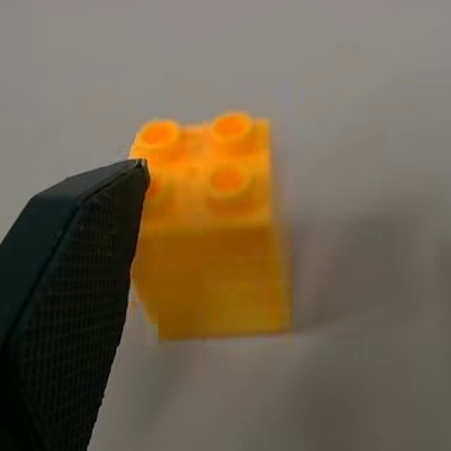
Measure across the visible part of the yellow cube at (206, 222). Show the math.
Real size ≈ 4.9 cm
Edge pixels: (199, 125), (216, 338)
Size in the image = √((216 − 199)² + (338 − 125)²) = 214 px
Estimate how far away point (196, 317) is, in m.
0.122
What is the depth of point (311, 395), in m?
0.118
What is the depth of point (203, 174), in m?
0.113
